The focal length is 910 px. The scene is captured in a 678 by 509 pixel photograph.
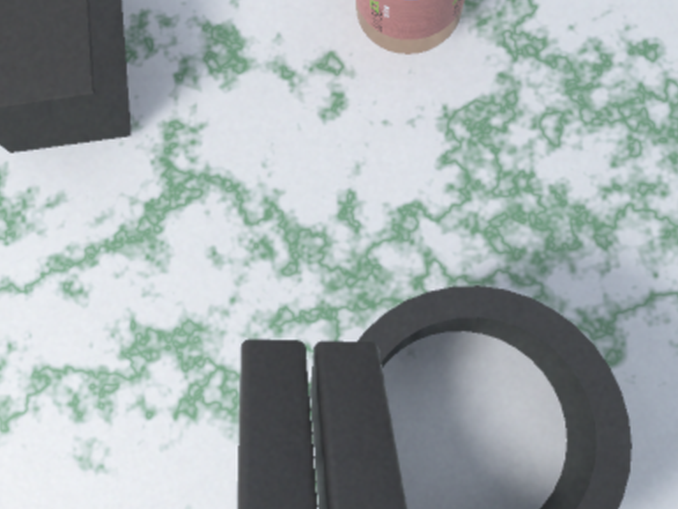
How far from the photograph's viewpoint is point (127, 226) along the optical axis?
1.223 ft

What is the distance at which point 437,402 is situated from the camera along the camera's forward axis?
355mm

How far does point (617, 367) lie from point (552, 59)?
0.126m

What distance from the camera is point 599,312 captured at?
1.178ft

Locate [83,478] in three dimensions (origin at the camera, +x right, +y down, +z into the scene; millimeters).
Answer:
(-101, 88, 355)

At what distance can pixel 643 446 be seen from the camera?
1.147 ft

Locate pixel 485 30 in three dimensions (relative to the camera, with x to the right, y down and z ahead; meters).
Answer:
(0.061, -0.093, 0.382)

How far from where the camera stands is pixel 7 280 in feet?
1.216

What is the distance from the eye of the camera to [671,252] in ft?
1.188

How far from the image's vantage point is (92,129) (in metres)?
0.364

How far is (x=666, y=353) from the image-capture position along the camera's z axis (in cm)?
35.5
